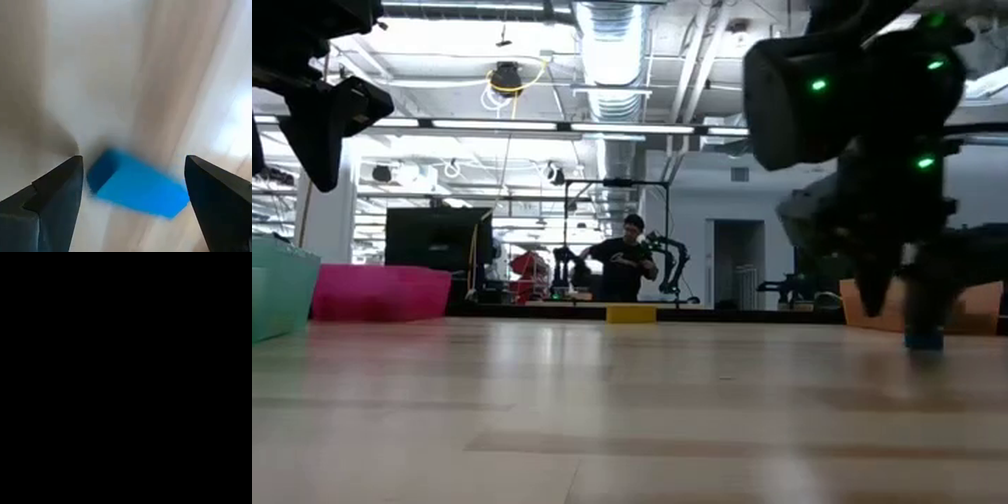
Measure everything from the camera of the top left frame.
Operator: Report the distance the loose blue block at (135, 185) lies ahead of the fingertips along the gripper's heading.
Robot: 0.009 meters
